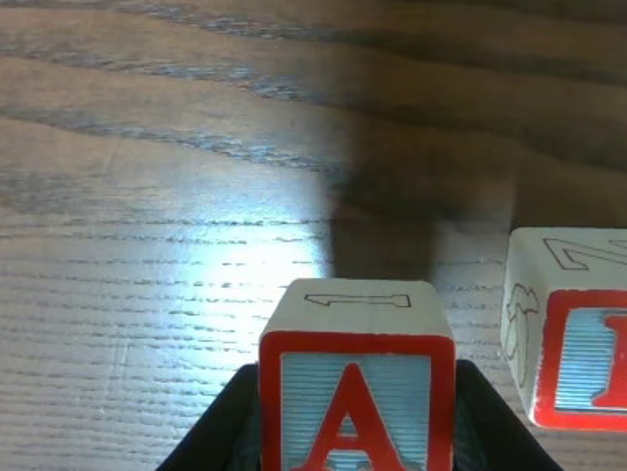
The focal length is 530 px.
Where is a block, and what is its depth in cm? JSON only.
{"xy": [608, 308], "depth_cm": 9.1}
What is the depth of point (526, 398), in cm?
10.3
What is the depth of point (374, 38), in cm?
11.0
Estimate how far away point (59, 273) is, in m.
0.133
